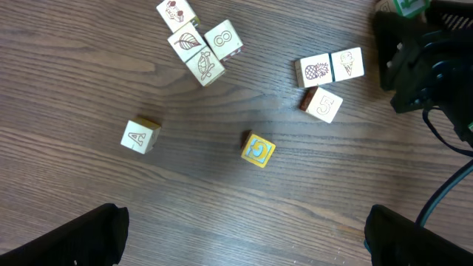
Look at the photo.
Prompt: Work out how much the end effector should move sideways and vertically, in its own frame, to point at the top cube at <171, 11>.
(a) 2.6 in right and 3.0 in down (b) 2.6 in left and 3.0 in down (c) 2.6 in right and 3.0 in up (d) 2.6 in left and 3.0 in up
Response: (d) 2.6 in left and 3.0 in up

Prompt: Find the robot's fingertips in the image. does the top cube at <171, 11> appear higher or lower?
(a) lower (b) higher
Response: (b) higher

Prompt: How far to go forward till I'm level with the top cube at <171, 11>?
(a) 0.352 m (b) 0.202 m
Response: (b) 0.202 m

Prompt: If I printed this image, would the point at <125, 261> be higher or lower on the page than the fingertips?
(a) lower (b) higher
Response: (a) lower

